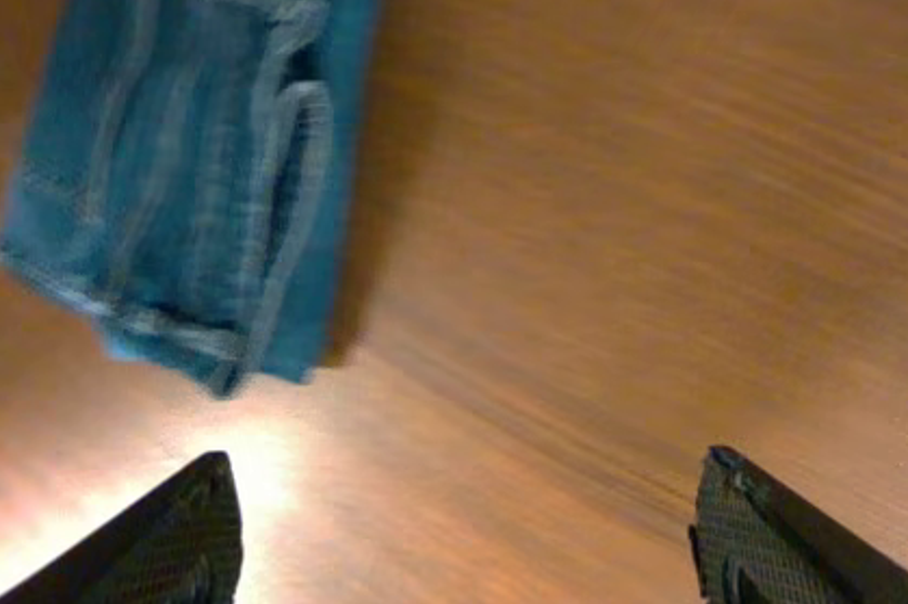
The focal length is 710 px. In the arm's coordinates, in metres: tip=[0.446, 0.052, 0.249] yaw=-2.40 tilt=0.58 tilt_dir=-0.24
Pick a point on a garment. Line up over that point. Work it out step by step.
Garment: at (180, 191)
Going straight down, the gripper lands at: (653, 318)
Error right in the image ~ -0.237 m
Error up in the image ~ 0.061 m
Image right, in the arm's axes = (cos(yaw), sin(yaw)) = (cos(-2.40), sin(-2.40)) = (-0.737, -0.675)
Image up, in the arm's axes = (-sin(yaw), cos(yaw)) = (0.675, -0.737)
Move = error right * image right + error up * image up = -0.237 * (-0.737, -0.675) + 0.061 * (0.675, -0.737) = (0.216, 0.115) m
New position = tip + move = (0.446, 0.052) + (0.216, 0.115) = (0.662, 0.167) m
Distance to move = sqrt(0.216**2 + 0.115**2) = 0.245 m
Lined up before the move (within 0.02 m)? 0.245 >= 0.02, so no
